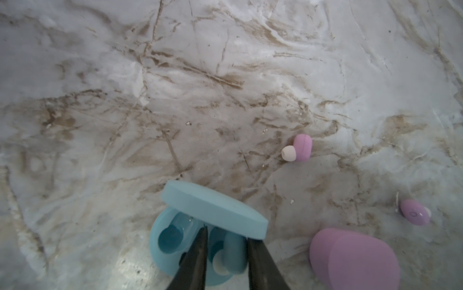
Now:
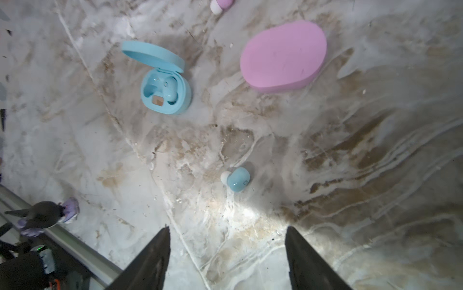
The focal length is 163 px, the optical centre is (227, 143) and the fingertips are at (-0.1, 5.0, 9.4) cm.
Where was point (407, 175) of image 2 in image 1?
out of view
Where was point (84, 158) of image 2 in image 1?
out of view
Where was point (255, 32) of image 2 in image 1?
[318, 200]
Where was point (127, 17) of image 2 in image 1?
[141, 67]
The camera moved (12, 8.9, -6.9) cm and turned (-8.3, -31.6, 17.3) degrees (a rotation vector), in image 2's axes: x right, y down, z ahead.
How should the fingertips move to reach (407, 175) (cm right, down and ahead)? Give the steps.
Match in image 1: out of view, so can't triangulate
Estimated depth ≈ 10.8 cm
Right of the camera = (x - centre x) × depth / focal length = (407 - 227) × 10.8 / 163 = 11.9 cm
Down from the camera = (y - centre y) × depth / focal length = (175 - 143) × 10.8 / 163 = 2.1 cm
Offset = (right, down, depth) - fingertips = (11.9, 2.1, 10.8) - (-0.1, 5.0, 9.4) = (12.0, -2.9, 1.4) cm
Between the fingers? no
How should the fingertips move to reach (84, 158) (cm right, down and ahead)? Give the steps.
Match in image 1: out of view, so can't triangulate
Estimated depth ≈ 24.4 cm
Right of the camera ≈ -21.6 cm
Down from the camera ≈ 2.2 cm
Offset = (right, down, depth) - fingertips = (-21.6, 2.2, 24.4) - (-0.1, 5.0, 9.4) = (-21.5, -2.8, 15.0) cm
Between the fingers? no
